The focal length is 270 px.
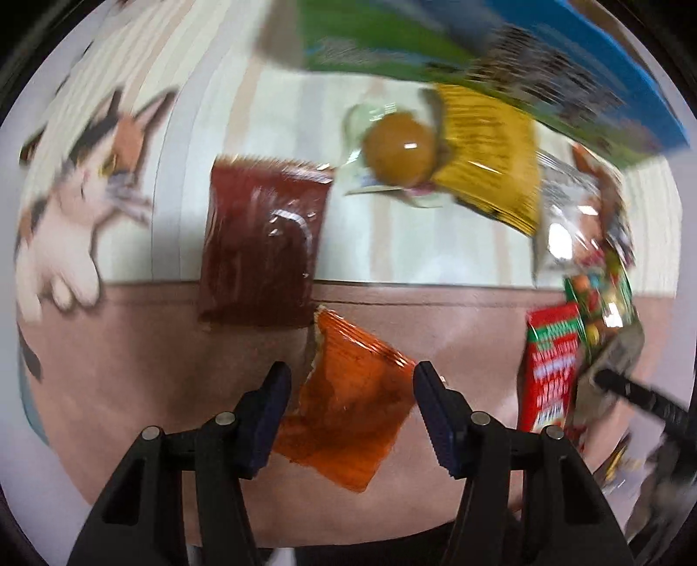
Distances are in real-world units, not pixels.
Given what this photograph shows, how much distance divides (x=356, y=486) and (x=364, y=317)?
0.314ft

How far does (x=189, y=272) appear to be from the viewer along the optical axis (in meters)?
0.12

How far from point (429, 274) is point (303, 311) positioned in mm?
72

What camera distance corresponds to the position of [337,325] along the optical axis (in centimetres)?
11.9

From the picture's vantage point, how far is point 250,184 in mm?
119

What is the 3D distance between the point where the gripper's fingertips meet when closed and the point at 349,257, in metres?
0.06

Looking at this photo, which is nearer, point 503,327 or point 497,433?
point 497,433

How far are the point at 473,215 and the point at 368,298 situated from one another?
0.09m

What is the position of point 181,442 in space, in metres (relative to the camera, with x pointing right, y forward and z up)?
(-0.052, 0.061, -0.046)

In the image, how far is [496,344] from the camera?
15.5 centimetres

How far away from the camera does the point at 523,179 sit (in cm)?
13.6

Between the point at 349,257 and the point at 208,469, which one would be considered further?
the point at 349,257

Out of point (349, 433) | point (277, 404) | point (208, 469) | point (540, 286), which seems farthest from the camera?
point (540, 286)

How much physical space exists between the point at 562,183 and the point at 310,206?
19.7 cm

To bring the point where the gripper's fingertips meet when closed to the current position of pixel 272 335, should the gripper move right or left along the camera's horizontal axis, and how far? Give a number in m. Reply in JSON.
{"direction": "left", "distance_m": 0.039}

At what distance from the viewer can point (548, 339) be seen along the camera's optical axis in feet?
0.51

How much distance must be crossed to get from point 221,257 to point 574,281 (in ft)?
0.81

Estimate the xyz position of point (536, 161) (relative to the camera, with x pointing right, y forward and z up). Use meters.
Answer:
(0.134, 0.138, 0.095)

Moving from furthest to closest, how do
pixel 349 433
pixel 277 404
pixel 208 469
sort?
pixel 349 433 → pixel 277 404 → pixel 208 469

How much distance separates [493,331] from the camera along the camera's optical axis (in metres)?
0.15

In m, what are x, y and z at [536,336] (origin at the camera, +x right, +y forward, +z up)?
(0.135, 0.155, -0.030)

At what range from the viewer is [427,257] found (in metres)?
0.15

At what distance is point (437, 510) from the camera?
15.5 centimetres

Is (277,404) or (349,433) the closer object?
(277,404)

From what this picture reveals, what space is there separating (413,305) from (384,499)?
0.14 m

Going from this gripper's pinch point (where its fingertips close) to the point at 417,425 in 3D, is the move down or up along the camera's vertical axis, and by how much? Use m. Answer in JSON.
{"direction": "down", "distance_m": 0.047}

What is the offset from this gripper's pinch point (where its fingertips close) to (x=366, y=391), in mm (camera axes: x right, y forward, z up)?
(8, -13, -10)
